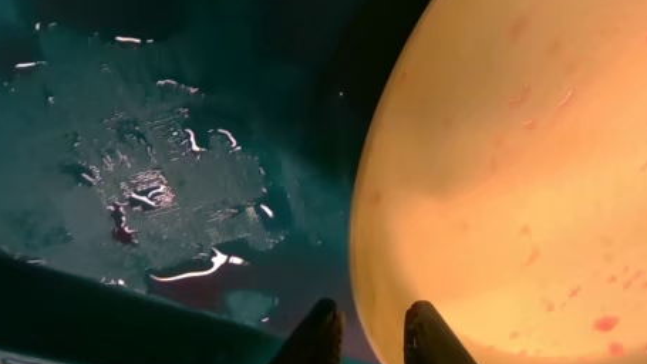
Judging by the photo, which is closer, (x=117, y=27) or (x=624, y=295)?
(x=117, y=27)

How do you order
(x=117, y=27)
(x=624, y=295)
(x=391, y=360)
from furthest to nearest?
(x=624, y=295) → (x=391, y=360) → (x=117, y=27)

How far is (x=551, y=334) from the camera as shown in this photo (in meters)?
0.153

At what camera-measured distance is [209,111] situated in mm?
101

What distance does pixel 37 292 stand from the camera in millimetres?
116

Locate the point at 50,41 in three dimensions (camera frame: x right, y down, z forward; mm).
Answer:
(-51, -26, 91)

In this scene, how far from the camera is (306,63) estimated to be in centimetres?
9.8

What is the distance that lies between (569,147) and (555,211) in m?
0.020

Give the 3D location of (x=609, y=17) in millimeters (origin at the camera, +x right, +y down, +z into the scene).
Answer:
(65, -38, 97)

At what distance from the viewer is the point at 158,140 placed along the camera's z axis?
0.103 meters

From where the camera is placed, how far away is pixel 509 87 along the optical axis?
0.103 m

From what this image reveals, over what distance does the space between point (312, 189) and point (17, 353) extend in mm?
76

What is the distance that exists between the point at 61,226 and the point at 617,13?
0.444 feet

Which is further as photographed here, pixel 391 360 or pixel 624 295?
pixel 624 295

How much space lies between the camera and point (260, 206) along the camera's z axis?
0.115 meters

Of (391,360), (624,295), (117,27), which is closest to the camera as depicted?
(117,27)

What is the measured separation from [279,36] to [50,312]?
0.277 ft

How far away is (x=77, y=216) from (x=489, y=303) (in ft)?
0.374

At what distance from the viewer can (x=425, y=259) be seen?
0.125m

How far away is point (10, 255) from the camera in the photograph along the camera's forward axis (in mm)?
113

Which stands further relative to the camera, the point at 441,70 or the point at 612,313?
the point at 612,313

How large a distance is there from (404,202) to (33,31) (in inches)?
3.33

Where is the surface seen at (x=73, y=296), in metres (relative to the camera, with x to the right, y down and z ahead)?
(-0.060, 0.027, 0.119)
